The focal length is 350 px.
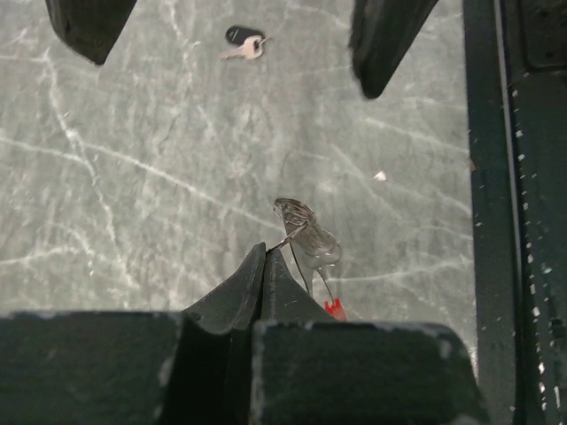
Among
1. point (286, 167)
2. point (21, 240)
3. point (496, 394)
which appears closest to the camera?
point (496, 394)

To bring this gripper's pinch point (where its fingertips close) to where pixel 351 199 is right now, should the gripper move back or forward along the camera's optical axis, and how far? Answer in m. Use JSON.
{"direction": "forward", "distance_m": 0.159}

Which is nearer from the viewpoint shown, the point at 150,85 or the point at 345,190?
the point at 345,190

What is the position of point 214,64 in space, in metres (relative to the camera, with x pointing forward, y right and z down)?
(0.384, -0.075, -0.168)

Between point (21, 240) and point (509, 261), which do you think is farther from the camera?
point (21, 240)

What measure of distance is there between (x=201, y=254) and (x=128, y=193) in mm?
115

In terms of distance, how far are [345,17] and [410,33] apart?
1.111 ft

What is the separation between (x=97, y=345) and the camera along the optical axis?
0.104 ft

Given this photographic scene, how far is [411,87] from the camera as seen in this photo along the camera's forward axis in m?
0.32

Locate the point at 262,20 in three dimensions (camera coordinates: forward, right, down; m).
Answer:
(0.382, -0.022, -0.215)

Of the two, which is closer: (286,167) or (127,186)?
(286,167)

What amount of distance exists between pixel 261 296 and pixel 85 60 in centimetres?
47.7

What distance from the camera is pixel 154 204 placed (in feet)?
1.18

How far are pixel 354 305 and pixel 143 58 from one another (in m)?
0.37

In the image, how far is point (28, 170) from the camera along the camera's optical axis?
0.42m

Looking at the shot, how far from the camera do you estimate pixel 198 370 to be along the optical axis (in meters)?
0.04

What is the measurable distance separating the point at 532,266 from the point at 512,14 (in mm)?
226

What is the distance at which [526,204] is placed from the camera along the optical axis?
27.0 centimetres

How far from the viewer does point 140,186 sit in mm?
370

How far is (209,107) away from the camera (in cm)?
37.2

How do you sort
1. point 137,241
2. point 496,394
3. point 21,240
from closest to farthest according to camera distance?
point 496,394, point 137,241, point 21,240

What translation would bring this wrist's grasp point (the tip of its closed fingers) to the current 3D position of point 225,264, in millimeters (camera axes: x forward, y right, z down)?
(174, -47, 29)

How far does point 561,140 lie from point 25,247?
0.54m

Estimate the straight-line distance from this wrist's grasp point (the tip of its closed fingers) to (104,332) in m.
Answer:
0.12

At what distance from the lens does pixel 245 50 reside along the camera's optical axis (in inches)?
14.73

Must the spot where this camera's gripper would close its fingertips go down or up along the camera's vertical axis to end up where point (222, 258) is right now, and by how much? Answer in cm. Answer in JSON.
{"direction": "down", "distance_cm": 2.3}

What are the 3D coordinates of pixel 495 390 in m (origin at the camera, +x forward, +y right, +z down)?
(0.249, 0.155, 0.128)
